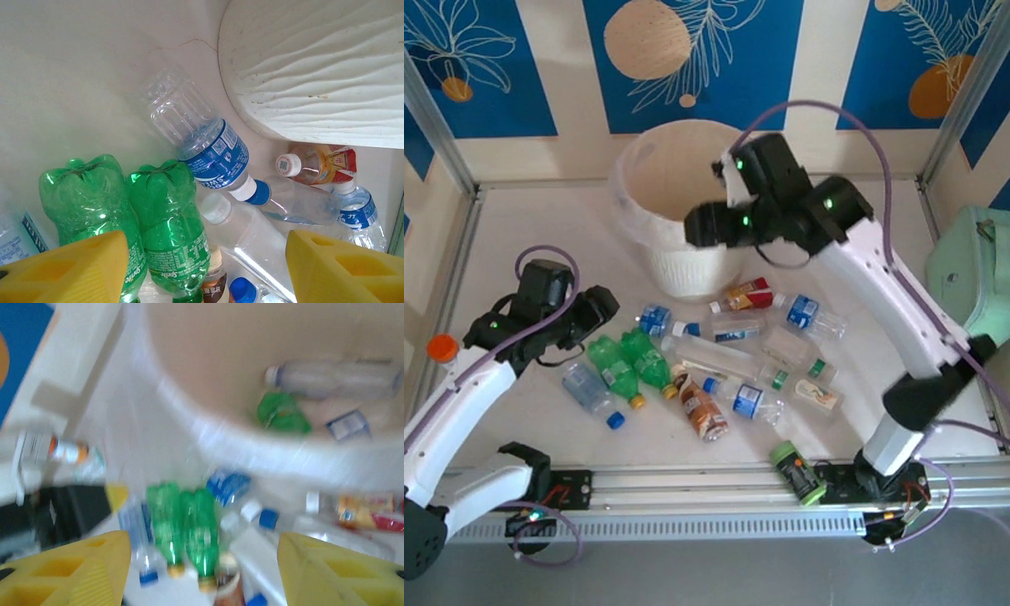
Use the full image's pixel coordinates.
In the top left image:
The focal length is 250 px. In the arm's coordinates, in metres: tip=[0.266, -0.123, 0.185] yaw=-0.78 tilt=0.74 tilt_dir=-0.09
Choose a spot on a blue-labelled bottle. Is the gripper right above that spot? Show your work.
Blue-labelled bottle: pixel (202, 142)
Going straight down, the gripper lands at: (119, 197)
Offset right in the picture ≈ 0.075 m
Offset up in the picture ≈ 0.042 m
Picture right, in the arm's axes = (cos(yaw), sin(yaw)) = (cos(-0.78), sin(-0.78)) = (0.711, -0.703)
Picture up, in the arm's axes = (-sin(yaw), cos(yaw)) = (0.703, 0.711)
Move = offset right * picture right + offset up * picture up = 0.075 * (0.711, -0.703) + 0.042 * (0.703, 0.711) = (0.083, -0.023) m
Target = tip + move = (0.266, -0.123) + (0.083, -0.023) = (0.349, -0.146) m
Distance to move = sqrt(0.083^2 + (-0.023)^2) = 0.086 m
Lined up (within 0.02 m)? 0.086 >= 0.02, so no
